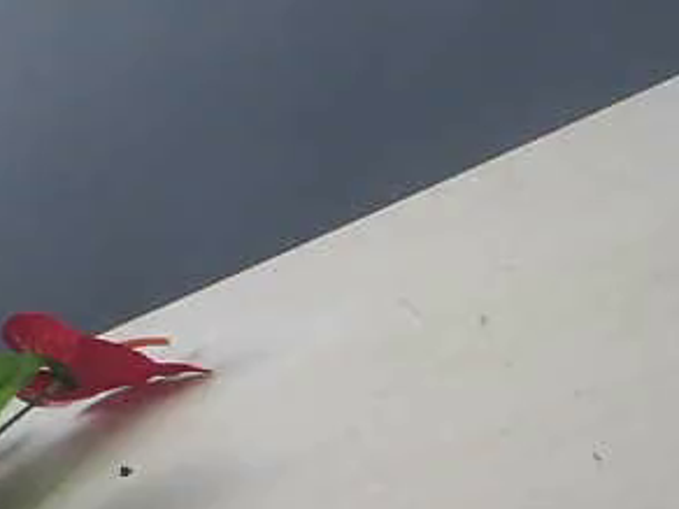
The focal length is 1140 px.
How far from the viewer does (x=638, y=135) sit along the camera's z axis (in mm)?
612

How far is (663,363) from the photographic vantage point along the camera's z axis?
0.438 m

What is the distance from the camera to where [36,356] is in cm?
63.6

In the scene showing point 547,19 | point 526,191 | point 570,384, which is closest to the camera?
point 570,384

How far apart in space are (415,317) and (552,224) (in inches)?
3.36

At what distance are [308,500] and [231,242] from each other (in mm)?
576

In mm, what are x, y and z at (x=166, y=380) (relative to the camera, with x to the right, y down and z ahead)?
(-96, 71, 663)

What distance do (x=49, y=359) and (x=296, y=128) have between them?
410 millimetres

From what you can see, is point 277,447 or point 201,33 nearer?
point 277,447

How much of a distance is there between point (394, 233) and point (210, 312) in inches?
4.96

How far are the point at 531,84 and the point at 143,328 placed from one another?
400 millimetres

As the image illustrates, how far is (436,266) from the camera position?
24.02 inches

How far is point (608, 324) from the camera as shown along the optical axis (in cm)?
48.0

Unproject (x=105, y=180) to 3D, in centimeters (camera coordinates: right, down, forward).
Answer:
(-19.7, -6.3, 103.0)

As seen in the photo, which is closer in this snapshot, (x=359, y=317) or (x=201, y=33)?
(x=359, y=317)

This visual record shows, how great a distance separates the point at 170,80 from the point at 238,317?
35.8 centimetres

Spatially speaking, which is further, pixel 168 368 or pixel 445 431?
pixel 168 368

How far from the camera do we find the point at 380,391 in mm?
534

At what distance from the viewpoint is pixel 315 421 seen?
1.776 feet

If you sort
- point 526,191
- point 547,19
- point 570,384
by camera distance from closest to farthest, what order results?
point 570,384, point 526,191, point 547,19

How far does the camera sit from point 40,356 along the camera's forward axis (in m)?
0.636

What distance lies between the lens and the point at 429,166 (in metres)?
0.998

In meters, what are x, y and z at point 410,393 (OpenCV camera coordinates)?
(0.032, 0.063, 0.518)
